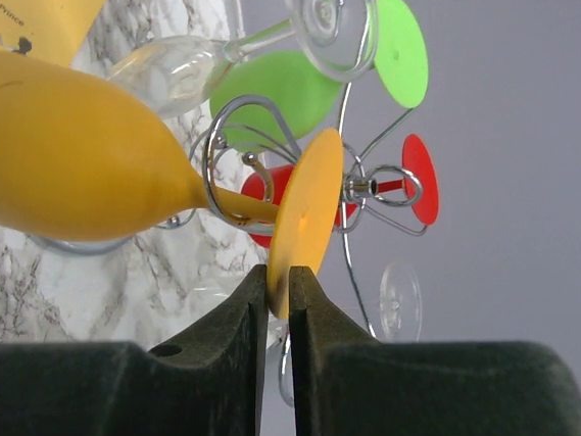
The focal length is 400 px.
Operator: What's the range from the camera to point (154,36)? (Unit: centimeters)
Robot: Somewhere near 50.3 centimeters.
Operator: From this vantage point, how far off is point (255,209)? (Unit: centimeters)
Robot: Looks like 16.2 centimeters.
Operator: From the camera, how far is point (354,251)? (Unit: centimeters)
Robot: Maybe 65.0 centimeters.
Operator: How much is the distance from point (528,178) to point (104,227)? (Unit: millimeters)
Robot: Somewhere around 477 millimeters.
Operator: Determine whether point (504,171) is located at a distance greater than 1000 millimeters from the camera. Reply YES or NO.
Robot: NO
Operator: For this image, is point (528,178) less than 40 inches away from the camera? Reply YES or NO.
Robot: YES
